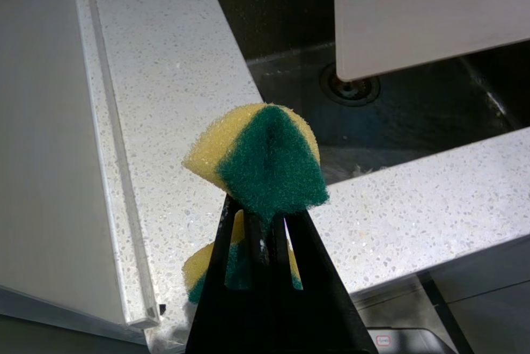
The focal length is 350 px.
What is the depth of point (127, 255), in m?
0.298
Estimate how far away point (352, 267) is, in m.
0.294
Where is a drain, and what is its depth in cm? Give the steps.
Location: (356, 93)
Endpoints: (320, 78), (377, 96)
Size in pixels = √((377 - 320)² + (96 - 78)²) = 60 px
Real size ≈ 11.6 cm
Depth = focal length · real size / size in pixels = 350 · 11.6 / 60 = 67.7 cm
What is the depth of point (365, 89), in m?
0.680
